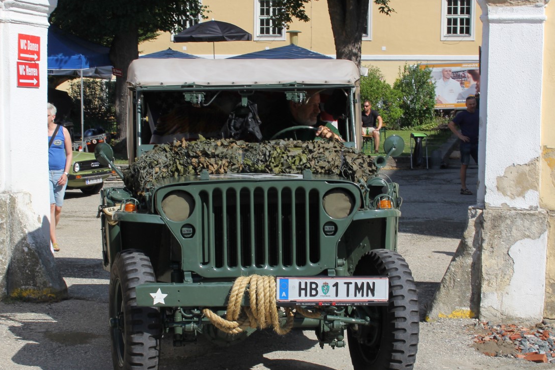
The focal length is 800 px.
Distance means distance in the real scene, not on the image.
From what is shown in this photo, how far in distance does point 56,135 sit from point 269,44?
1099 inches

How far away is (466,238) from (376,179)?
68.8 inches

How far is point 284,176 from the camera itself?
4810mm

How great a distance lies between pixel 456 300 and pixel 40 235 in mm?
3748

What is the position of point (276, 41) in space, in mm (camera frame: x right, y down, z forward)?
(-59, -6453, 36171)

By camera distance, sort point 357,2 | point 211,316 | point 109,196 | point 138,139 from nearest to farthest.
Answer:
point 211,316, point 109,196, point 138,139, point 357,2

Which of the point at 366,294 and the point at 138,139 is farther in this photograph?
the point at 138,139

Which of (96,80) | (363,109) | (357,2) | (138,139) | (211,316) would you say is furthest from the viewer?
(96,80)

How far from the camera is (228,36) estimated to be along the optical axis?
21395 millimetres

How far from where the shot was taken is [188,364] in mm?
5429

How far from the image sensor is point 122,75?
20815mm

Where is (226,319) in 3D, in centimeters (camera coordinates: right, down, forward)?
(-29, 75, 445)

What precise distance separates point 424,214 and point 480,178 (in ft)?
19.7

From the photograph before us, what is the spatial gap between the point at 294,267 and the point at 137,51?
59.3 ft

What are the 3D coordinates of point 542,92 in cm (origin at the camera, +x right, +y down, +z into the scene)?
(208, -73, 634)

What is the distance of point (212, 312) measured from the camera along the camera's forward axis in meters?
4.39

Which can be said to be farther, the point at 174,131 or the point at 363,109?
the point at 363,109

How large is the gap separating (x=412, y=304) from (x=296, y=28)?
3276 centimetres

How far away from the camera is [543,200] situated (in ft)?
21.0

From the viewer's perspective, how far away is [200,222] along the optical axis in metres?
4.54

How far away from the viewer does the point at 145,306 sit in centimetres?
431

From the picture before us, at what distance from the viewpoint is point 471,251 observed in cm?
648

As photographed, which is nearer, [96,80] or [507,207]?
[507,207]
